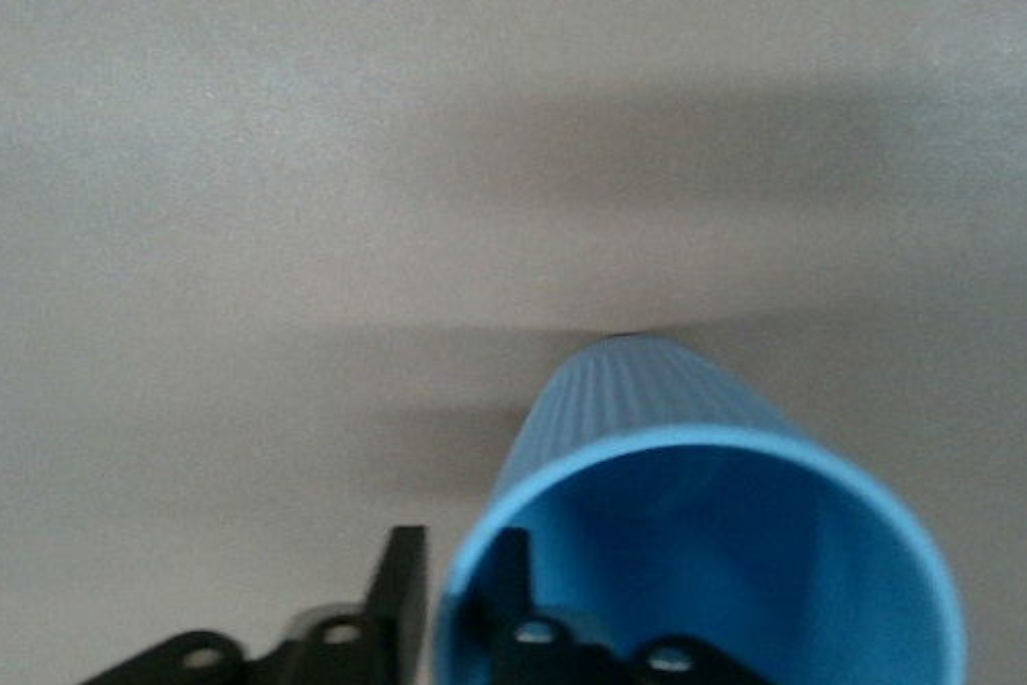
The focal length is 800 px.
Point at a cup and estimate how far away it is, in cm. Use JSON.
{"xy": [677, 511], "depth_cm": 21.8}
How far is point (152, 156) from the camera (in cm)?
20.8
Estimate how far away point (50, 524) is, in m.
0.23
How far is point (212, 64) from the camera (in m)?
0.20
